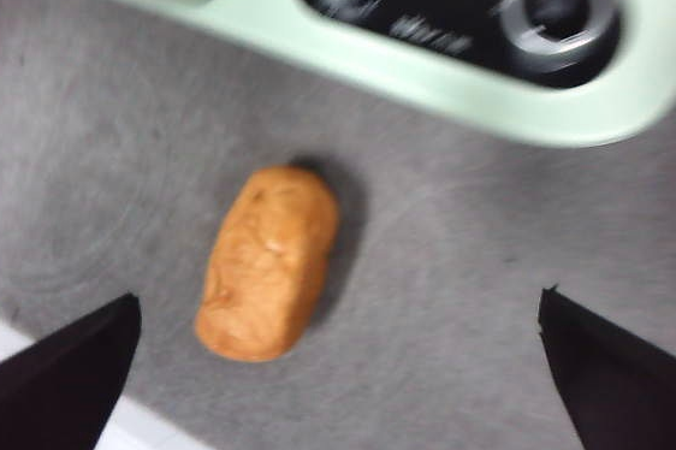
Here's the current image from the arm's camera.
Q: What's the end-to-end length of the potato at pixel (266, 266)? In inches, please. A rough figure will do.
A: Approximately 4 in.
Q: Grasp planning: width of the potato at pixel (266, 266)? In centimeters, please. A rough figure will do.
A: Approximately 5 cm.
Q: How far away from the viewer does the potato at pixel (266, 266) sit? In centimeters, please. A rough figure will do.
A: Approximately 24 cm.
